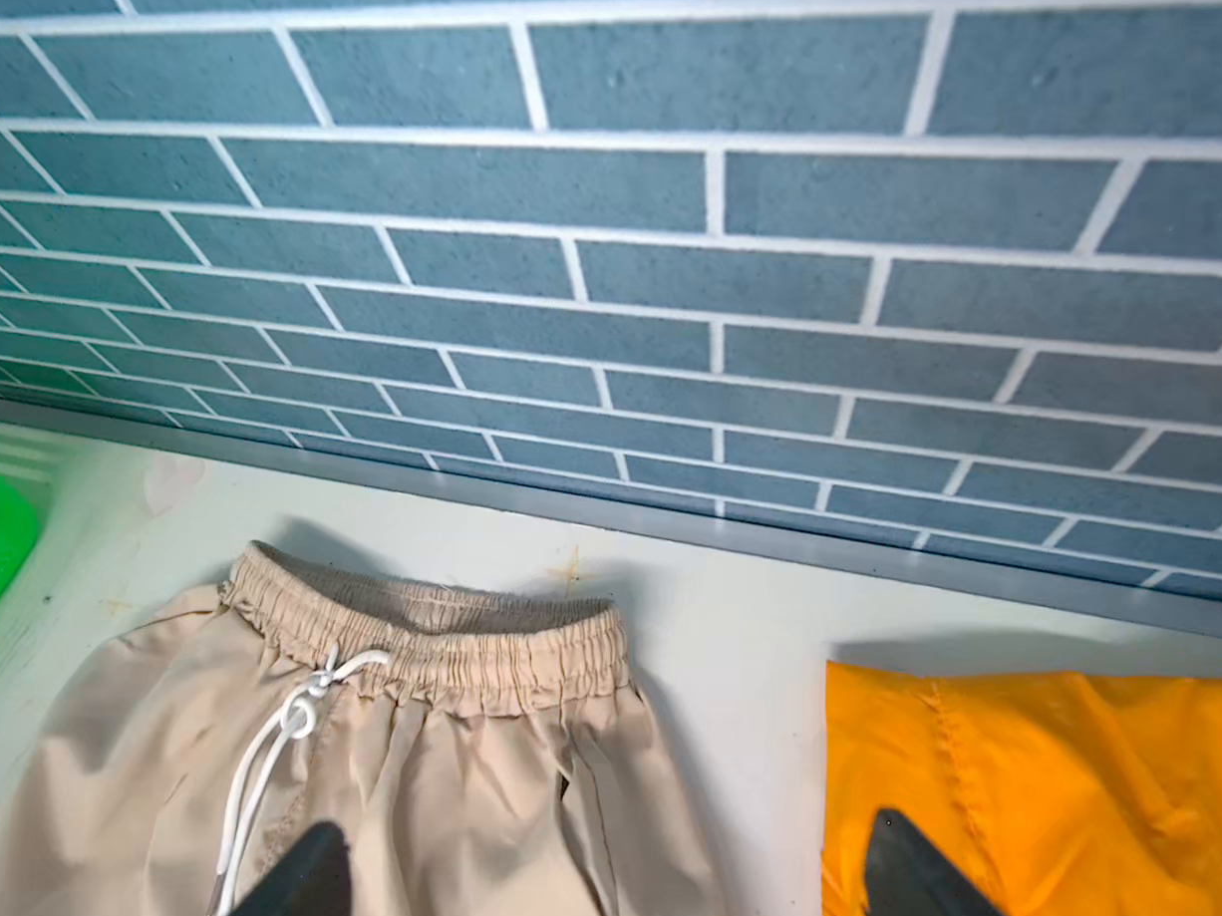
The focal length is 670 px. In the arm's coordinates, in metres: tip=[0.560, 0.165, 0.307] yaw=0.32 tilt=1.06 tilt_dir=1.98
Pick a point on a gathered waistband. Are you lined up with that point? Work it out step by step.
Gathered waistband: at (489, 654)
Spot straight below the gripper: (680, 908)
Error right in the image ≈ -0.107 m
Error up in the image ≈ 0.125 m
Image right, in the arm's axes = (cos(yaw), sin(yaw)) = (cos(0.32), sin(0.32)) = (0.949, 0.315)
Image up, in the arm's axes = (-sin(yaw), cos(yaw)) = (-0.315, 0.949)
Move = error right × image right + error up × image up = -0.107 × (0.949, 0.315) + 0.125 × (-0.315, 0.949) = (-0.141, 0.085) m
Target = tip + move = (0.560, 0.165) + (-0.141, 0.085) = (0.419, 0.250) m
Length of the move = √((-0.141)² + 0.085²) = 0.165 m
Lined up (within 0.02 m)? 0.165 ≥ 0.02, so no
